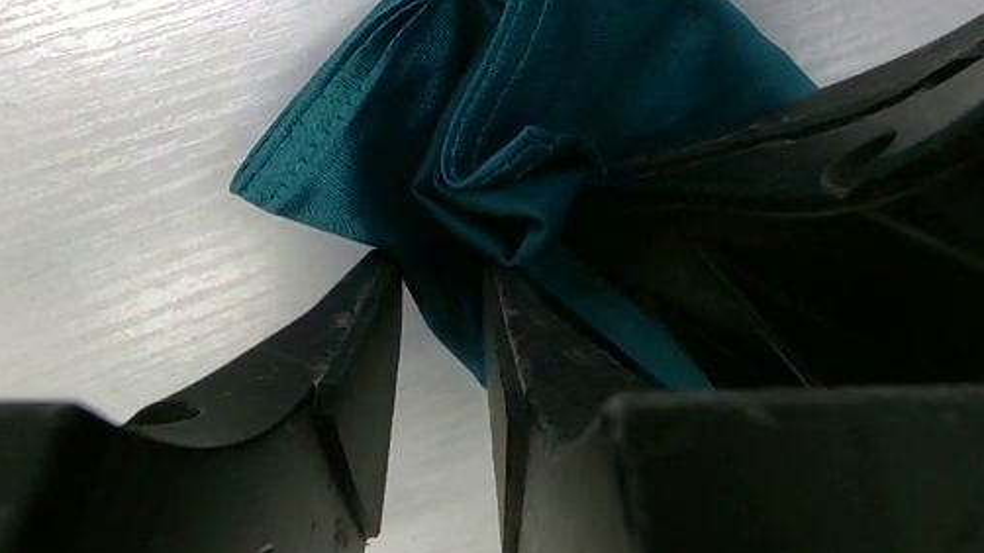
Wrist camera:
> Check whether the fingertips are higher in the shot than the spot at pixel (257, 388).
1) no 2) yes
2)
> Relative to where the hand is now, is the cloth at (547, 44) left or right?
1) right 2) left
1)
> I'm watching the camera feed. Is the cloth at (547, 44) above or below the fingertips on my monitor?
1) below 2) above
2)
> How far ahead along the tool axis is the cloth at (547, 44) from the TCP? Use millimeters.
20mm
